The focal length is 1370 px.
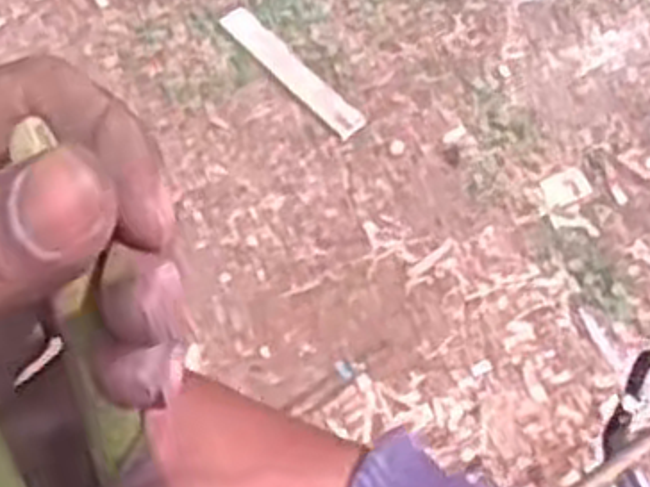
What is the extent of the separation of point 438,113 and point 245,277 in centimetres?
34.8

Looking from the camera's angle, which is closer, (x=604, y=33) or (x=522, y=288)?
(x=522, y=288)

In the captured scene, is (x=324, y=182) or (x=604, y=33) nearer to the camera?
(x=324, y=182)

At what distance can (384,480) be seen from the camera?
12.99 inches

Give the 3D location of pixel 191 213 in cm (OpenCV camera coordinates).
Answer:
(-16.1, -3.7, 164.3)

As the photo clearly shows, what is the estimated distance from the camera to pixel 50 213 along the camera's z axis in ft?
0.736

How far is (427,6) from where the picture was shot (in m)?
1.845

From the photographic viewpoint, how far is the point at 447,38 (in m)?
1.811

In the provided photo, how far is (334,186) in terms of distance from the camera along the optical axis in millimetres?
1669

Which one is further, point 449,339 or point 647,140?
point 647,140

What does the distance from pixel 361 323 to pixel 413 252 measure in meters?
0.116

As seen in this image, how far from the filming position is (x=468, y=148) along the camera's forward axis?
1.716 metres

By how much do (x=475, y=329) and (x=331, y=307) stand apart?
17.1 cm

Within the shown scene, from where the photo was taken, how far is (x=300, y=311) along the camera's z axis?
1.579m

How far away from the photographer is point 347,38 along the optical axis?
1.800 m

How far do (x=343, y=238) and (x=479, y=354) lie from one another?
211 millimetres

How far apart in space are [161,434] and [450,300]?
1296 millimetres

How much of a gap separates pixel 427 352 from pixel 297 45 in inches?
18.33

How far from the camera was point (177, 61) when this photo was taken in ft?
5.751

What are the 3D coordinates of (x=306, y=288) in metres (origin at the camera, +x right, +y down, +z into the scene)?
(-0.022, 0.052, 1.591)

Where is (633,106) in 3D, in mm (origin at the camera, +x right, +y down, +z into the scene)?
(400, -179, 1778)
